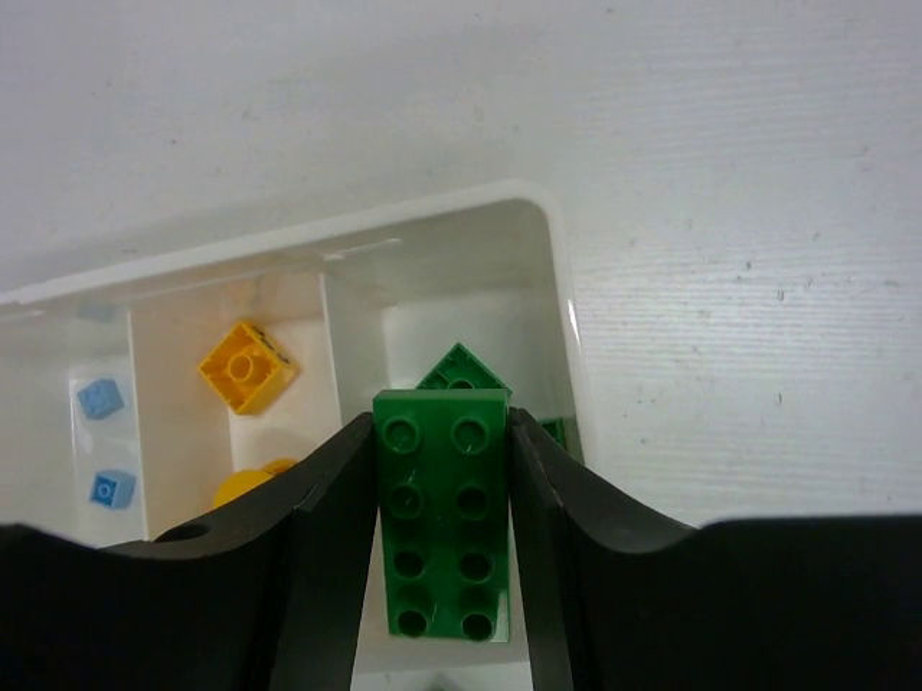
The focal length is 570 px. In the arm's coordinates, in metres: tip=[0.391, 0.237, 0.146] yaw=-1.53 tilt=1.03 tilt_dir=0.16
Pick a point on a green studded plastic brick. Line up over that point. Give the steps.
Green studded plastic brick: pixel (440, 439)
Going straight down, the gripper lands at: (443, 423)
Gap right in the picture ~ 0.003 m
Gap up in the picture ~ -0.004 m
Picture right, in the arm's axes = (cos(yaw), sin(yaw)) = (cos(-1.53), sin(-1.53)) = (0.041, -0.999)
Picture up, in the arm's axes = (-sin(yaw), cos(yaw)) = (0.999, 0.041)
Move = gap right * picture right + gap up * picture up = 0.003 * (0.041, -0.999) + (-0.004) * (0.999, 0.041) = (-0.004, -0.003) m
New position = tip + move = (0.391, 0.237) + (-0.004, -0.003) = (0.387, 0.234) m
Length of the move = sqrt((-0.004)**2 + (-0.003)**2) = 0.005 m
Lined up to begin with (within 0.02 m)? 0.005 < 0.02, so yes
